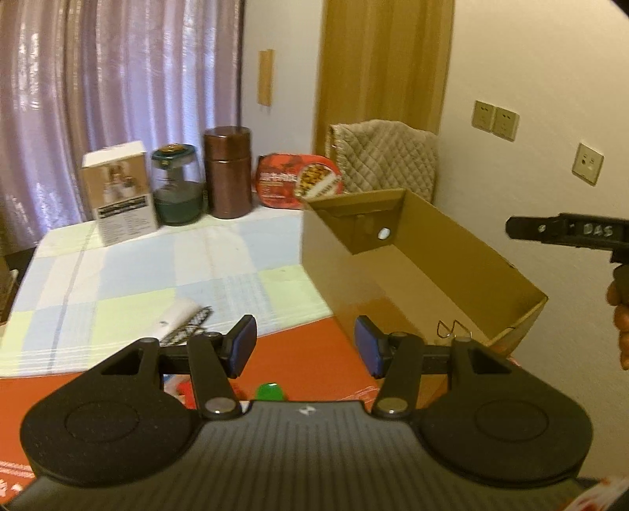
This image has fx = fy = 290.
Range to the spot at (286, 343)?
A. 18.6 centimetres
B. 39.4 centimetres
B
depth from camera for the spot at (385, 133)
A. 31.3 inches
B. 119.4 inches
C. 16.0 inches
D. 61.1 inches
A
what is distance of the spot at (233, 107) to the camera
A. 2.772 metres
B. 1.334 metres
B
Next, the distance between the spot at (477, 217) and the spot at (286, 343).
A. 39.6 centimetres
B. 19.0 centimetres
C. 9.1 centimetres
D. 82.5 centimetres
D
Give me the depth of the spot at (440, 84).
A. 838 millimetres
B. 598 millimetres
A
